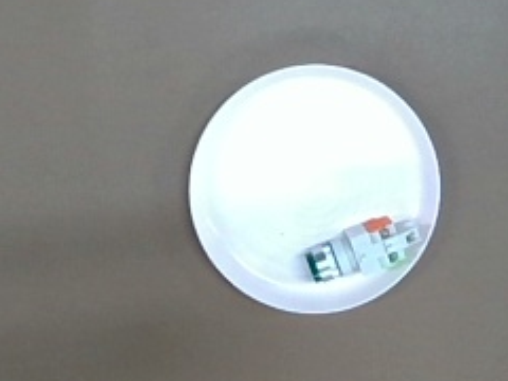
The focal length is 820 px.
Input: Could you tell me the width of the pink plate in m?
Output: 0.186 metres
